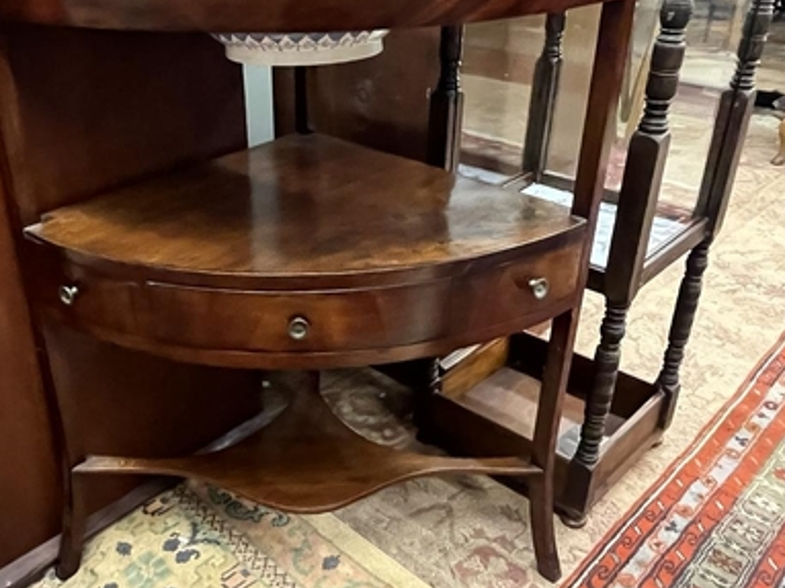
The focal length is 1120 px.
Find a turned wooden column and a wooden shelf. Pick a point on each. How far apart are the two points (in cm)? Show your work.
Turned wooden column: pixel (636, 203), depth ≈ 128.8 cm
Wooden shelf: pixel (306, 259), depth ≈ 109.3 cm
Difference across the image ≈ 38.4 cm
Depth difference = 128.8 - 109.3 = 19.5 cm
Straight-line distance = sqrt(difference across the image^2 + depth difference^2) = sqrt(38.4^2 + 19.5^2) = 43.1 cm
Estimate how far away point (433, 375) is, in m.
1.606
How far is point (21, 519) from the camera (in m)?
1.386
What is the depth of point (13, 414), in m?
1.323
